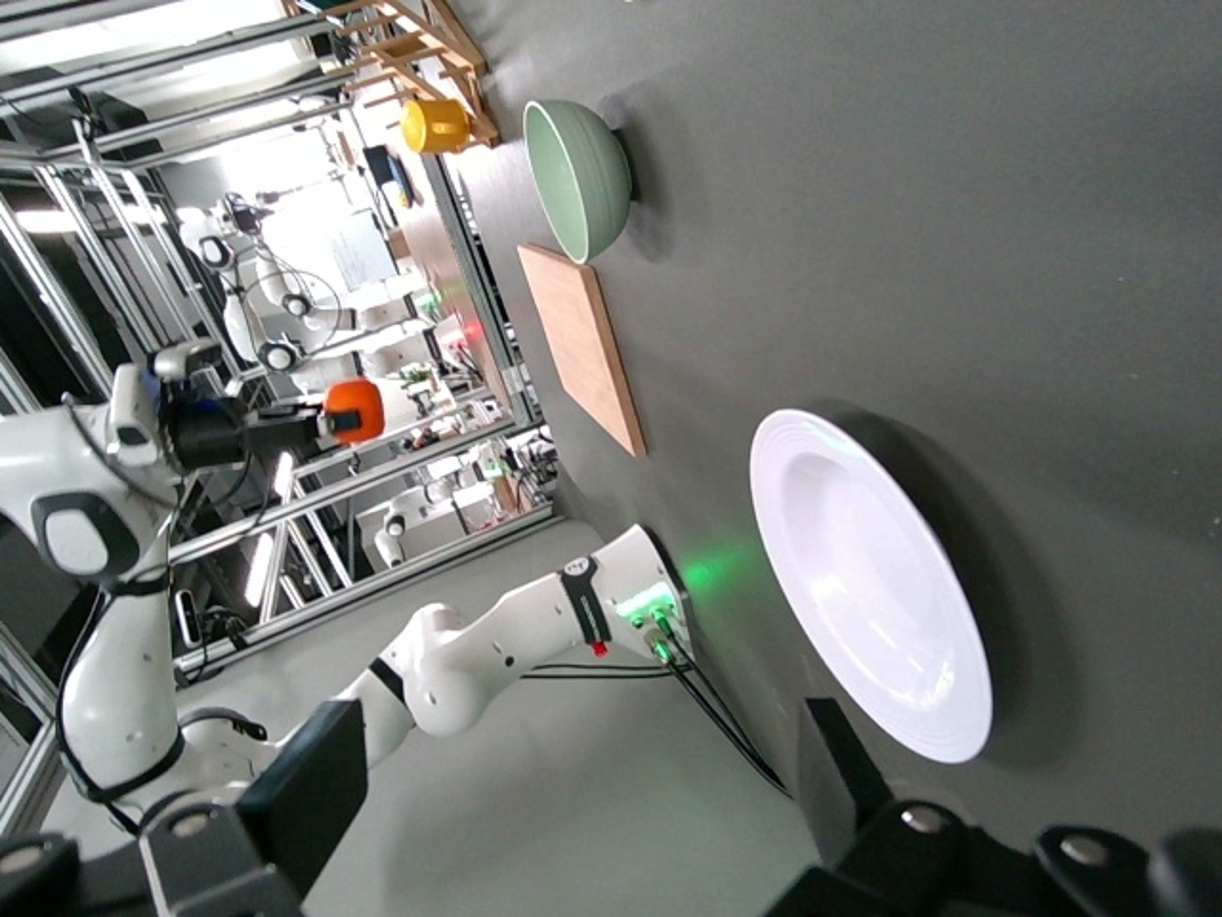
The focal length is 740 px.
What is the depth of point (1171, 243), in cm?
21.8
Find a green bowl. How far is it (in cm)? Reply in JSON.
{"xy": [579, 178], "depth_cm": 55.5}
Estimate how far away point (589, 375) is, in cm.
96.7
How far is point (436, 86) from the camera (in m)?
1.13
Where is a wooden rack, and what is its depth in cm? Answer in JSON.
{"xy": [411, 39], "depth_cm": 102.0}
